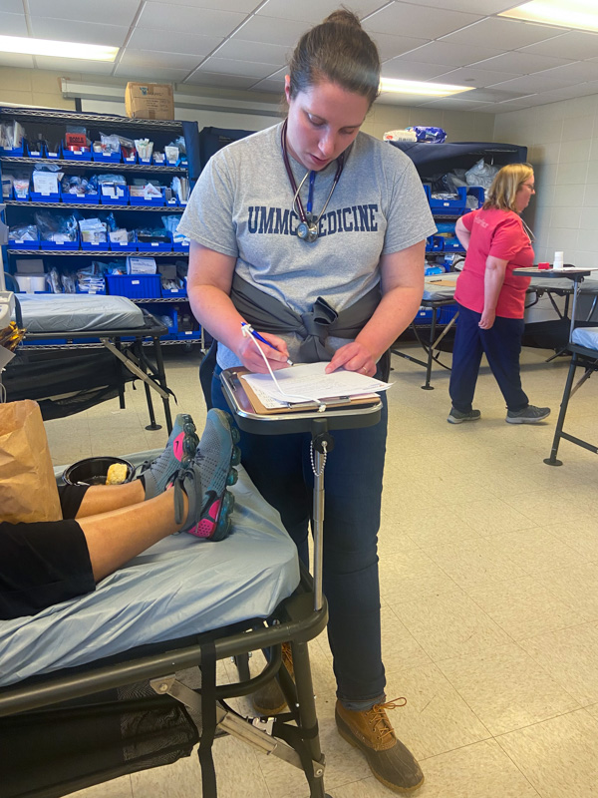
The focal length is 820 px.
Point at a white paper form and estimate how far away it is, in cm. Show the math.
Location: (313, 383)
Endpoints: (241, 377), (391, 383)
Span in the image = sqrt((391 - 241)**2 + (383 - 377)**2) = 150 px
True span ~ 27.2 cm
Depth = focal length * true span / span in the image = 820 * 27.2 / 150 = 148.7 cm
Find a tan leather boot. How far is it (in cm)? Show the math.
Location: (380, 745)
Endpoints: (339, 701), (416, 789)
Span in the image = sqrt((416 - 339)**2 + (789 - 701)**2) = 117 px
True span ~ 26.2 cm
Depth = focal length * true span / span in the image = 820 * 26.2 / 117 = 183.6 cm
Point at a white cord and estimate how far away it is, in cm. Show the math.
Location: (265, 359)
Endpoints: (242, 327), (319, 412)
Span in the image = sqrt((319 - 242)**2 + (412 - 327)**2) = 115 px
True span ~ 21.6 cm
Depth = focal length * true span / span in the image = 820 * 21.6 / 115 = 154.0 cm
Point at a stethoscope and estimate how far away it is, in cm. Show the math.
Location: (304, 214)
Endpoints: (285, 119), (313, 241)
Span in the image = sqrt((313 - 285)**2 + (241 - 119)**2) = 125 px
True span ~ 25.2 cm
Depth = focal length * true span / span in the image = 820 * 25.2 / 125 = 165.3 cm
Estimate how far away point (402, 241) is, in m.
1.706
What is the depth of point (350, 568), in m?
1.784
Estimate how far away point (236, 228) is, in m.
1.669
